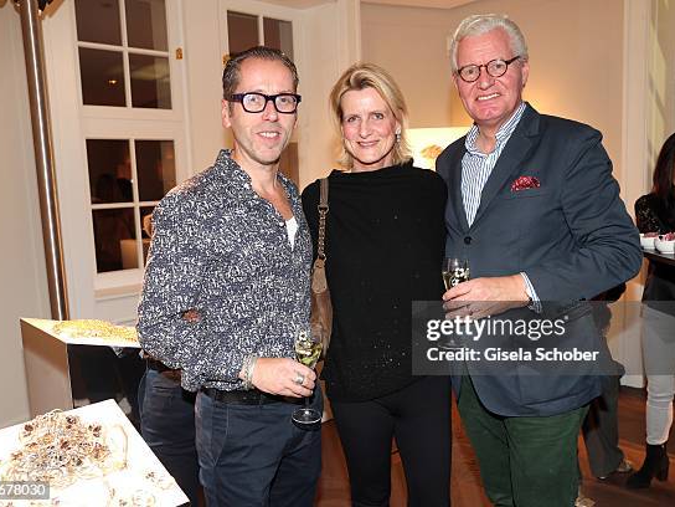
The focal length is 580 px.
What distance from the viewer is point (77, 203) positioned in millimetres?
3486

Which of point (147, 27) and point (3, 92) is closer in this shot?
point (3, 92)

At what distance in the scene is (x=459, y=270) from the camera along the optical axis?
1587 millimetres

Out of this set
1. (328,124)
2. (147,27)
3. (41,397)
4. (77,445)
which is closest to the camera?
(77,445)

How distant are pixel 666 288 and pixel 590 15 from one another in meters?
2.53

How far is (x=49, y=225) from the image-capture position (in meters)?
2.79

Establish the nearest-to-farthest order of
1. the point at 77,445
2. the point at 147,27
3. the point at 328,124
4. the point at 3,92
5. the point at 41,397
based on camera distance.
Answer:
1. the point at 77,445
2. the point at 41,397
3. the point at 3,92
4. the point at 147,27
5. the point at 328,124

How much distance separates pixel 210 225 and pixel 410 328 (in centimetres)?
67

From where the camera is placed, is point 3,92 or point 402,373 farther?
point 3,92

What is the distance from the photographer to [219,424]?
1497 mm

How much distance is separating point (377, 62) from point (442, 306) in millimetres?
3713

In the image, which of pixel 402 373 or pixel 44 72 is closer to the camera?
pixel 402 373

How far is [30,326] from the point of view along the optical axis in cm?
248

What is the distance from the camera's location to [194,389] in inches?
57.1

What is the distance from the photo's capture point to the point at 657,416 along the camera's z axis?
10.0 ft

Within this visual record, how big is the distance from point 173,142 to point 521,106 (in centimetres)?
283

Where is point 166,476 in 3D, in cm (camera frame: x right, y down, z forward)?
(-36, 48, 124)

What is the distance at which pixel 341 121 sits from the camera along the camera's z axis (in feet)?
6.21

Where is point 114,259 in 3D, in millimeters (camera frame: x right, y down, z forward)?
(-1468, 37, 3848)

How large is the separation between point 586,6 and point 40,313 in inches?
175

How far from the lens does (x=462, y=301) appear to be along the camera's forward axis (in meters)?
1.55

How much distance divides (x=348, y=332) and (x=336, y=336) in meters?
0.04

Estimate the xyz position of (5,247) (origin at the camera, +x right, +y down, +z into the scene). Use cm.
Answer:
(-188, -3, 331)
